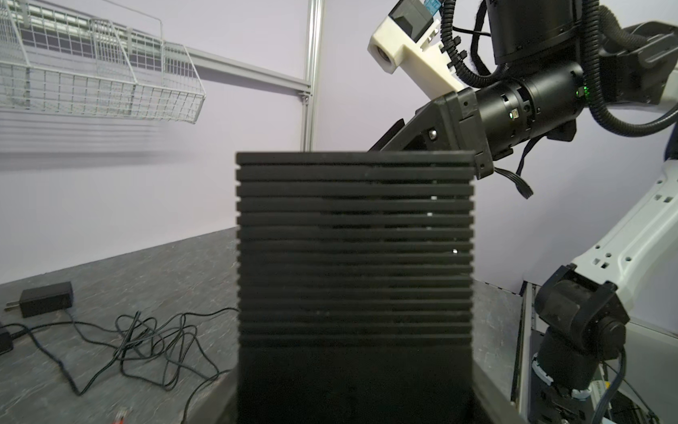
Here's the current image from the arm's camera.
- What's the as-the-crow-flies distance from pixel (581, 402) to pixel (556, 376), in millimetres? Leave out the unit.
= 36
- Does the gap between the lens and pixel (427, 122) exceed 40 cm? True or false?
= false
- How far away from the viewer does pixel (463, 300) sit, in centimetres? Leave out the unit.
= 6.9
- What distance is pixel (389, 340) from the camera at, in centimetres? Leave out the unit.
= 6.8
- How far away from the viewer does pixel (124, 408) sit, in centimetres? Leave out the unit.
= 29.0
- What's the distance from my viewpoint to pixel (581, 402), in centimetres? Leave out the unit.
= 33.2
